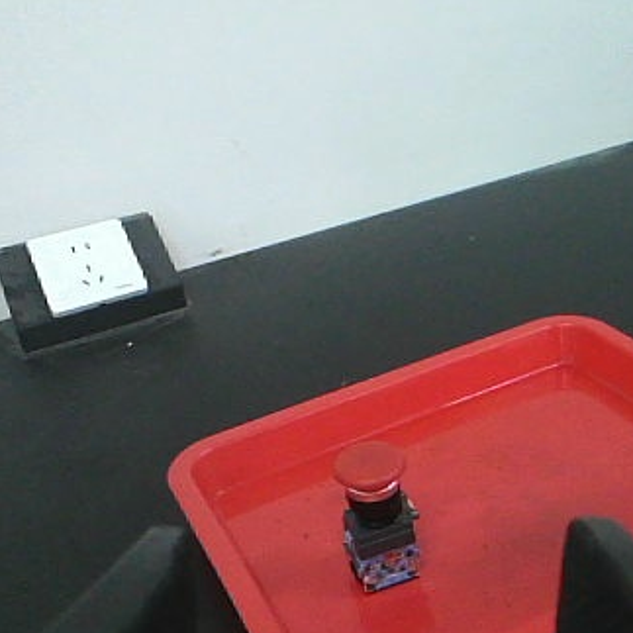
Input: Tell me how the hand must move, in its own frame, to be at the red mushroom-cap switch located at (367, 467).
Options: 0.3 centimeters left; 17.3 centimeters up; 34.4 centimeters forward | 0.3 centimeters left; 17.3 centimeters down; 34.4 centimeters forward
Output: 0.3 centimeters left; 17.3 centimeters down; 34.4 centimeters forward
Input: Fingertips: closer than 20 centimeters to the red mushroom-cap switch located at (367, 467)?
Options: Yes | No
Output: No
